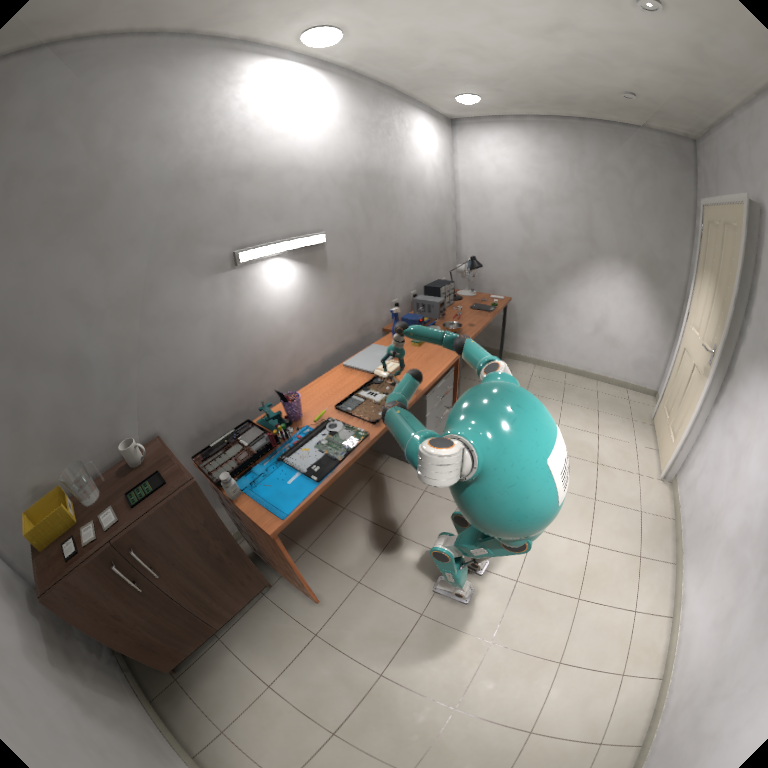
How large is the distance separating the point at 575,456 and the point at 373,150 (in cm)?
264.9

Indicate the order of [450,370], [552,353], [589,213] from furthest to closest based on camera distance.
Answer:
1. [552,353]
2. [589,213]
3. [450,370]

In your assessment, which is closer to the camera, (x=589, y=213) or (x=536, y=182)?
(x=589, y=213)

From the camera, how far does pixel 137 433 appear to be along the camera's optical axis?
104.6cm

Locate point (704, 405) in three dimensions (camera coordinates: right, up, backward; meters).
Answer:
(2.102, -0.141, -1.296)

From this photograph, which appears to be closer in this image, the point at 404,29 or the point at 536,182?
the point at 404,29

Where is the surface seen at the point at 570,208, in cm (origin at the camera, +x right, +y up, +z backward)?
(176.7, 166.3, -229.8)

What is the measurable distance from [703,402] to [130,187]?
10.525 feet

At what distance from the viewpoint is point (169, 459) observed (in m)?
0.998

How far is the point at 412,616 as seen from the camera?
1.234 metres

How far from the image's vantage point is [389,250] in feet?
7.293

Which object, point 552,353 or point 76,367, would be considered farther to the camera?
point 552,353

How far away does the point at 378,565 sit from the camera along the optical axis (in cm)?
150.5

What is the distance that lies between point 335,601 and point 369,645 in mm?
299

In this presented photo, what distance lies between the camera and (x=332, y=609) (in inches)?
50.48

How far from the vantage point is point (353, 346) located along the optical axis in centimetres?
216.9

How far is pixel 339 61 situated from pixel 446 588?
3.038m

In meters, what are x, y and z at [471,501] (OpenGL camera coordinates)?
(0.241, -0.324, -0.806)

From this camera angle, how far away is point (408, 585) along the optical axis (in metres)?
1.388

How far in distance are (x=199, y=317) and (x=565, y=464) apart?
1490mm

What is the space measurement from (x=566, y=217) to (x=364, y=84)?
84.00 inches

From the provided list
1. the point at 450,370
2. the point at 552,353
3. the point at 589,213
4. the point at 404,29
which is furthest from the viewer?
the point at 552,353

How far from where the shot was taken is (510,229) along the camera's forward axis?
9.046ft
